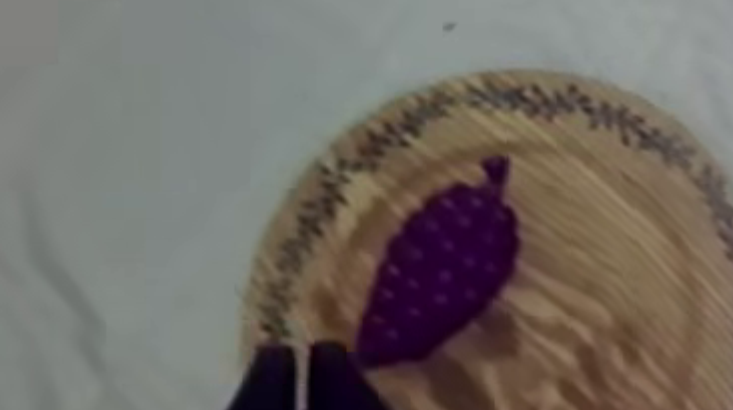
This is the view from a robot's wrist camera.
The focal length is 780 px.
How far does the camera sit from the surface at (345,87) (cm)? approximately 55.0 centimetres
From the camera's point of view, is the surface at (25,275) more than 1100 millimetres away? no
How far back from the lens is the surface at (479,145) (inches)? approximately 19.8 inches
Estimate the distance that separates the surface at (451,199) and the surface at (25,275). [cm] approximately 32.0 centimetres
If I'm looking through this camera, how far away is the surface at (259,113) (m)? approximately 0.555 metres
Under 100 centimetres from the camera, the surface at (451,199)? yes
